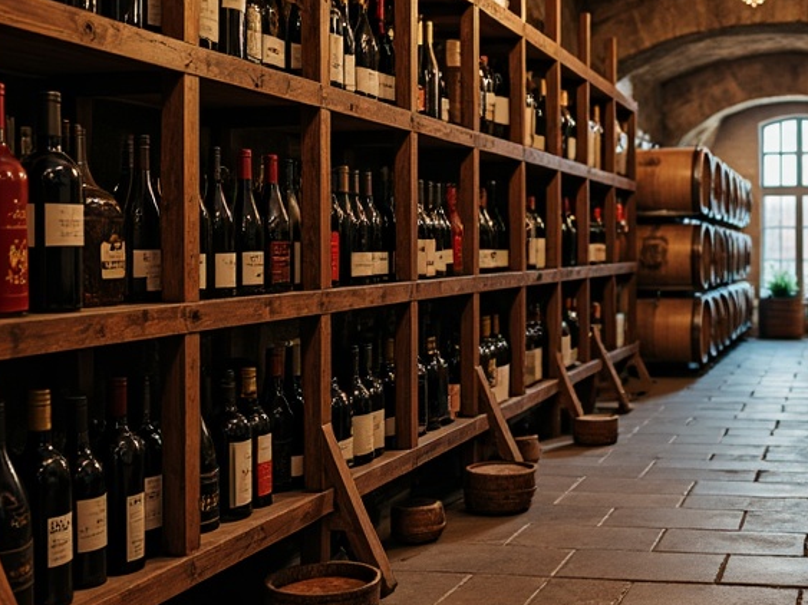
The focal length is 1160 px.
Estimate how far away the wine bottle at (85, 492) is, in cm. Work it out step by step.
Edges: (85, 396), (93, 586)
Actual size ≈ 38.8 cm
Apparent size = sqrt((93 - 85)^2 + (586 - 396)^2) = 190 px
Depth = focal length * actual size / apparent size = 1160 * 38.8 / 190 = 236.9 cm
